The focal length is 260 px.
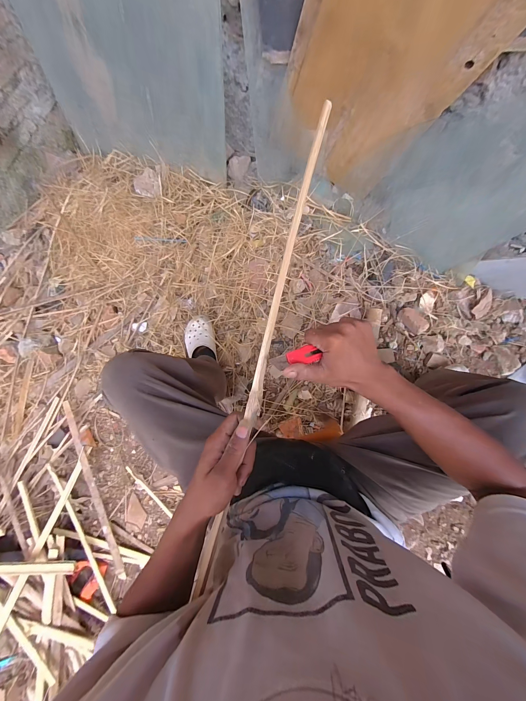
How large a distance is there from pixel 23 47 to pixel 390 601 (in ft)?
5.676

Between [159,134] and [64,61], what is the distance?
36.3 cm

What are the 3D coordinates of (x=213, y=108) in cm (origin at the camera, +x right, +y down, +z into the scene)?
(-15.7, -76.6, 83.1)

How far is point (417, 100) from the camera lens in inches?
25.72

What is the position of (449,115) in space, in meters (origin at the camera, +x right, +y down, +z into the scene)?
(0.469, -0.589, 0.659)

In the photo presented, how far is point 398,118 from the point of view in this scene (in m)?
0.708

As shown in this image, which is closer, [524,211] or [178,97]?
[524,211]

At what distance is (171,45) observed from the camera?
2.438 feet

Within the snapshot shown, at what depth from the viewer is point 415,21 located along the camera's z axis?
1.743 ft

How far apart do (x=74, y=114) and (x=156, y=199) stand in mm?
448

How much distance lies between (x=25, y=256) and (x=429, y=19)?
4.645 ft

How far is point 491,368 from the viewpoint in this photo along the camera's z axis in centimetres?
81.7

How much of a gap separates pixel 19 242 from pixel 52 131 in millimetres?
470

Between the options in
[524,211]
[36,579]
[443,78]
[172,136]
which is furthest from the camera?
[172,136]

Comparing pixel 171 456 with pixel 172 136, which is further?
pixel 172 136

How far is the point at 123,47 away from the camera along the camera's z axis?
771 mm

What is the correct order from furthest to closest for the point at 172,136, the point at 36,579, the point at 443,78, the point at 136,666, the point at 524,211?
the point at 172,136 > the point at 36,579 > the point at 524,211 > the point at 443,78 > the point at 136,666

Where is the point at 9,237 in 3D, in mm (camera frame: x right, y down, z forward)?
(-1020, -454, 1056)

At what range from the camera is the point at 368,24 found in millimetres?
570

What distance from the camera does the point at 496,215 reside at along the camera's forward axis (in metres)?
0.709

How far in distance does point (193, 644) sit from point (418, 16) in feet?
3.405

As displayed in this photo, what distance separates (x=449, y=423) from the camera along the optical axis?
1.095 feet
